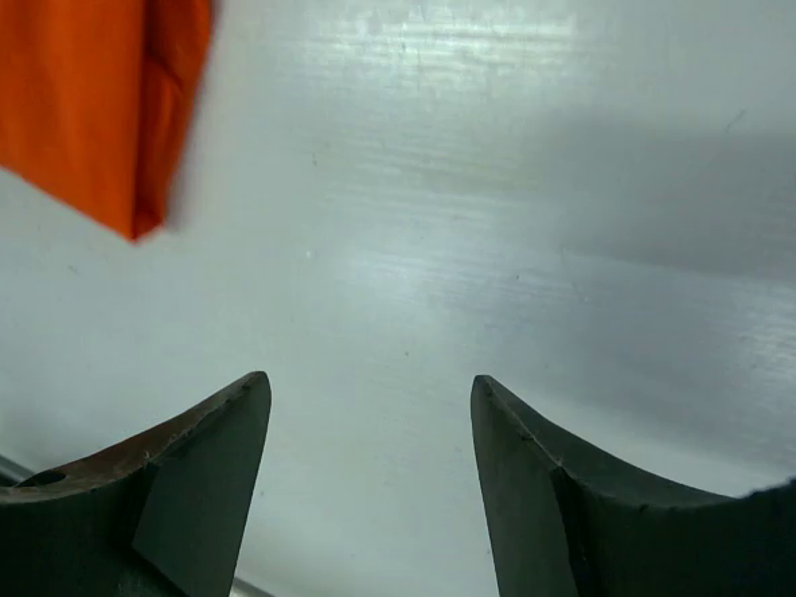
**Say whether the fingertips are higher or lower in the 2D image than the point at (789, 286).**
lower

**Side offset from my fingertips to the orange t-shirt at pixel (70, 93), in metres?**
left by 0.122 metres

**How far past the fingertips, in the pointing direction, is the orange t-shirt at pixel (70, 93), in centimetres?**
12.1 centimetres

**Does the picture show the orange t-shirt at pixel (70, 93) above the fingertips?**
yes

